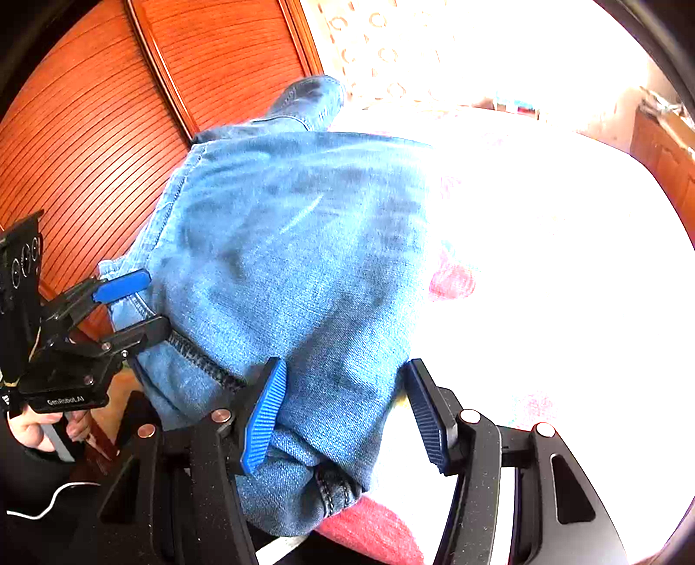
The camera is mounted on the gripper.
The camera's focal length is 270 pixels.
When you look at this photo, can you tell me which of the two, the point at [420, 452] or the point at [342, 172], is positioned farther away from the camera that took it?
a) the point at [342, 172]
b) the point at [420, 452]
a)
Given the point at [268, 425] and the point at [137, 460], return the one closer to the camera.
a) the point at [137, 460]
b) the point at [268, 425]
a)
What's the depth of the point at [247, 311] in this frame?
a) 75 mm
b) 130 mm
b)
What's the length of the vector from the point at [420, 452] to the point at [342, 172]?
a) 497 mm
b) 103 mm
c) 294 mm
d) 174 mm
d)
